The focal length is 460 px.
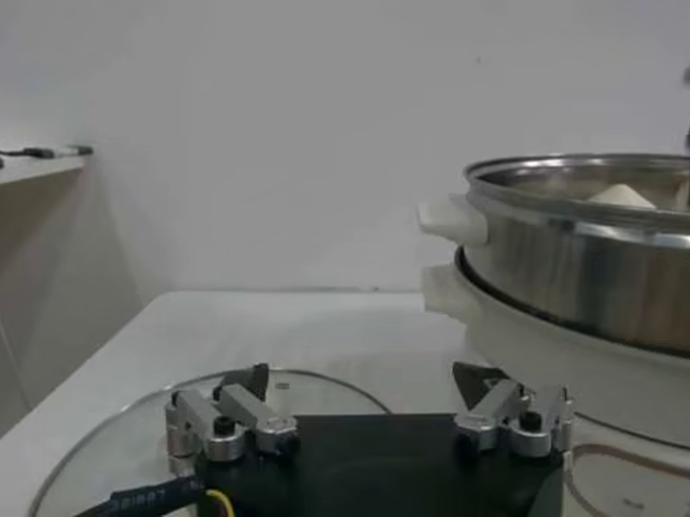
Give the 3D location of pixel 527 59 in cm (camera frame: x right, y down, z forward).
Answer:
(23.1, -25.1, 58.7)

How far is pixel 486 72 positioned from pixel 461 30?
6.1 cm

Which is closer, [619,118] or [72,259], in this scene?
[619,118]

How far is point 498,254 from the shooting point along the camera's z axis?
310 mm

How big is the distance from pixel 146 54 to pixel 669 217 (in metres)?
0.634

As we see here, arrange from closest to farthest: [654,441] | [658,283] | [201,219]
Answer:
1. [658,283]
2. [654,441]
3. [201,219]

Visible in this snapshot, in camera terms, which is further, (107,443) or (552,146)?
(552,146)

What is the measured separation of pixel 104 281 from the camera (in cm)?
72.7

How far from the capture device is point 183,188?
674mm

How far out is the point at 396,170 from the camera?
2.120ft

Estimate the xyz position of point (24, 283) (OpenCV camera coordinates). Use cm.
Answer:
(-52.1, 4.0, 73.6)

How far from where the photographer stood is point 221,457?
0.499 feet

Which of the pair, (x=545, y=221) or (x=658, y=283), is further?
(x=545, y=221)

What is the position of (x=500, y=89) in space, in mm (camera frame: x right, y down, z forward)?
(202, -219, 602)

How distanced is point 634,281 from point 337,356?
0.345 meters

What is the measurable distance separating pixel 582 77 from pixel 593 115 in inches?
2.02

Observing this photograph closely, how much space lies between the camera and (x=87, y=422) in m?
0.420

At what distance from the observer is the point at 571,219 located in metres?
0.254

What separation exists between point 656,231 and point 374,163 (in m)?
0.449

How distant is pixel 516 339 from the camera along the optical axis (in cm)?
30.3

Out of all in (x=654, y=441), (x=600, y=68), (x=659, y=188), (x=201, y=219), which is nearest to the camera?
(x=654, y=441)

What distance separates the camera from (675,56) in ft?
1.876

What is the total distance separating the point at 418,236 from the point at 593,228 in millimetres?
431
